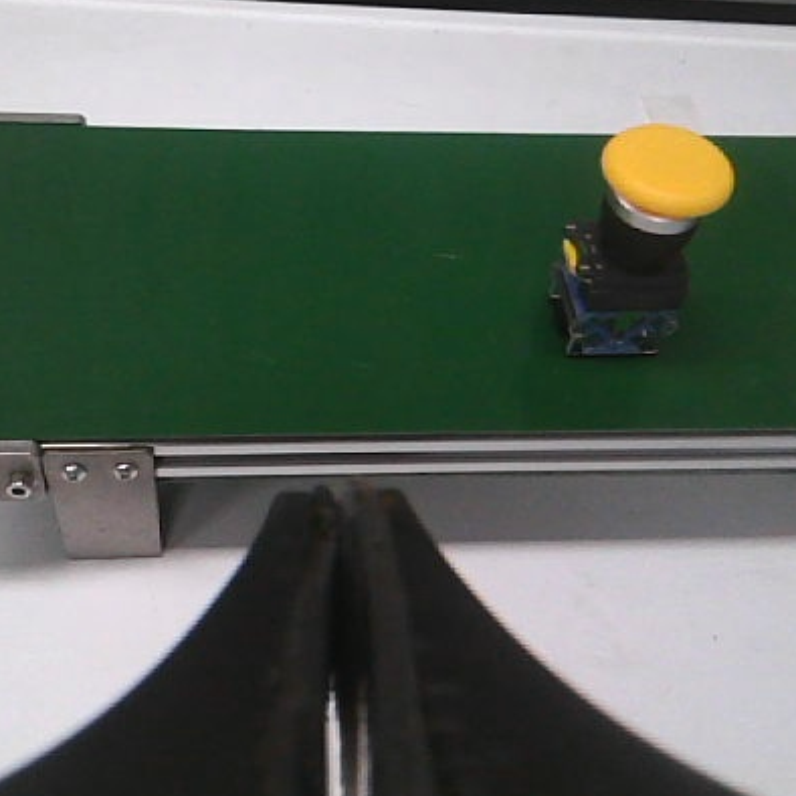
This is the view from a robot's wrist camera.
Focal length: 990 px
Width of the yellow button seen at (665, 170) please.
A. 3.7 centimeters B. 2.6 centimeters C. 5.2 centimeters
A
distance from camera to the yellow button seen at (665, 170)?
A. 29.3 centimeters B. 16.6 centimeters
A
